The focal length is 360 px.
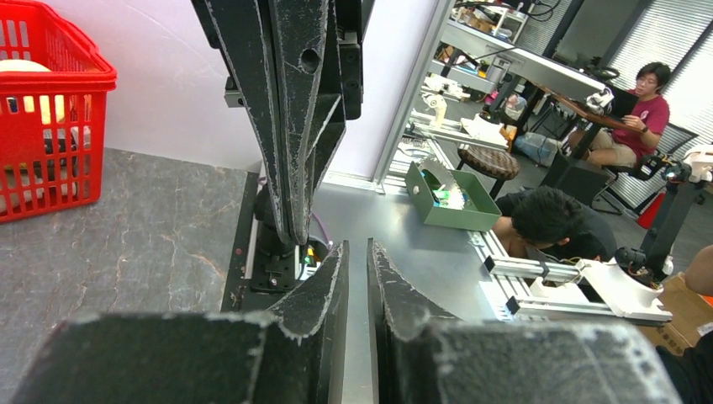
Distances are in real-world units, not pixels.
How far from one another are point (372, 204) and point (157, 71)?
536 mm

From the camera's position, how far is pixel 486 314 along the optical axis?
27.11 inches

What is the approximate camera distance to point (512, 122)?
3952mm

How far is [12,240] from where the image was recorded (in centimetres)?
51.8

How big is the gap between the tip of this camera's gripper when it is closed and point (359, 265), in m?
0.553

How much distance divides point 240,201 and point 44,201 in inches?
12.04

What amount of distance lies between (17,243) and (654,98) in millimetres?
3772

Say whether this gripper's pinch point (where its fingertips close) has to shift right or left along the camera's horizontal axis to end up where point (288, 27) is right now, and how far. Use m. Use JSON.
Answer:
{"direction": "left", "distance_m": 0.027}

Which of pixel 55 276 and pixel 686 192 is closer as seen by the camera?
pixel 55 276

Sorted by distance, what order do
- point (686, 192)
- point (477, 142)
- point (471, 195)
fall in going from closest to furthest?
point (686, 192), point (471, 195), point (477, 142)

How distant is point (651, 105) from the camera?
282.3 cm

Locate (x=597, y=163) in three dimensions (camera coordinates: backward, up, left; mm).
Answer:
(-3065, 333, -2000)

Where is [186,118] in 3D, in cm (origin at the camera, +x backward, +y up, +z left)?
(-78.7, 18.4, 38.4)

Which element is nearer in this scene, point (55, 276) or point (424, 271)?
point (55, 276)

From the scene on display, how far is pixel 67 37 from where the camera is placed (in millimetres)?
571

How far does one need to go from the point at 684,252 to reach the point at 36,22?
4.035 metres

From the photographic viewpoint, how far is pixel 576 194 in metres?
3.056

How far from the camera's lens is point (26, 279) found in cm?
48.0

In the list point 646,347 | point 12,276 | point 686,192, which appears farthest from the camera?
point 686,192

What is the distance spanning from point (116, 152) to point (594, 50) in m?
4.872

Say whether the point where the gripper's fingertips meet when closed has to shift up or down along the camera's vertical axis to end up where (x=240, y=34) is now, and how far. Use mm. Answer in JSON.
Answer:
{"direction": "up", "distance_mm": 84}

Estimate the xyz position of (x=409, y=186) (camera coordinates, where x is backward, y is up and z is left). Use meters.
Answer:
(-0.964, 0.043, -0.124)

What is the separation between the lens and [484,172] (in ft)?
5.636

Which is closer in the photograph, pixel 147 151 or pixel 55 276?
pixel 55 276

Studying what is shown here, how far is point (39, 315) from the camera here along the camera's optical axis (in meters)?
0.449

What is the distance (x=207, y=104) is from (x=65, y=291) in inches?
17.65

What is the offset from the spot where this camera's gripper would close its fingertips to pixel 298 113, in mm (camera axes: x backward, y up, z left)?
(-5, 57, 25)
